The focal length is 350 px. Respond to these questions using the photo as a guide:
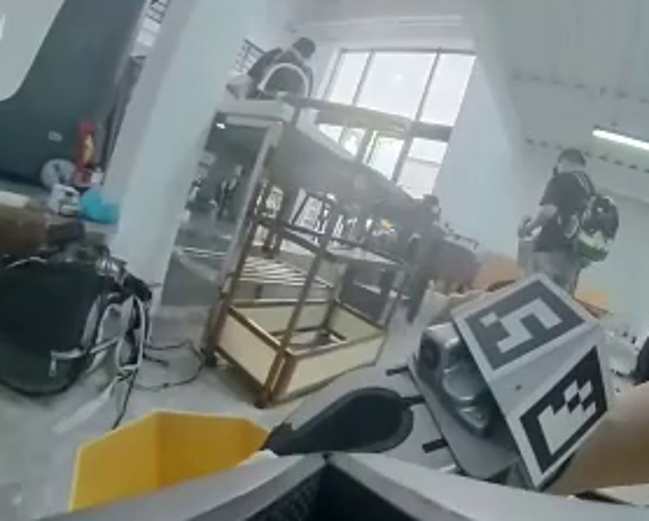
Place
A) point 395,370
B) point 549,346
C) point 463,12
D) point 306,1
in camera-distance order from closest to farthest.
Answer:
point 549,346, point 395,370, point 463,12, point 306,1

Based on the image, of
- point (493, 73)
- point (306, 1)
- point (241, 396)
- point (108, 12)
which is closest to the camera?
point (241, 396)

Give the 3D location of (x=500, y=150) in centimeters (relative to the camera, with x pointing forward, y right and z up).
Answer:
(504.4, 273.4, 172.8)

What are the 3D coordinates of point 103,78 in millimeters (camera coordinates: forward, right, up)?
(1131, -830, 691)

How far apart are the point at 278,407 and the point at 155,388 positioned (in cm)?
34.1

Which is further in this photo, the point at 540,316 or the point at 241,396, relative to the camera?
the point at 241,396

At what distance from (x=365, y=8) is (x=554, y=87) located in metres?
4.37

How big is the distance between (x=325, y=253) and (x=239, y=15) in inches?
34.55

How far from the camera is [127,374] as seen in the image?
70.5cm

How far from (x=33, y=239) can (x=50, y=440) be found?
558 millimetres

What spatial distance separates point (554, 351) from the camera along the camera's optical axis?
0.14 metres

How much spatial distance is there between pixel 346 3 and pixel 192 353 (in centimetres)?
756.1

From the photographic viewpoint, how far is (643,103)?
9.032 feet

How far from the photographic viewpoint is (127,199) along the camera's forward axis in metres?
0.99

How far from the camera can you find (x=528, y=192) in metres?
4.79

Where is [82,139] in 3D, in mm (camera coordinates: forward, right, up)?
(1133, -893, 455)

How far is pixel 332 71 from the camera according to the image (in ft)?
22.80

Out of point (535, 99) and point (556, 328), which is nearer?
point (556, 328)

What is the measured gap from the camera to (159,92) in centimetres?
95.1

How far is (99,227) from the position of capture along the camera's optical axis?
941 millimetres

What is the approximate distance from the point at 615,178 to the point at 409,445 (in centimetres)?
604.1

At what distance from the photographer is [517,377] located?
0.461 feet

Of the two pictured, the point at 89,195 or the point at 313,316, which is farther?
the point at 313,316
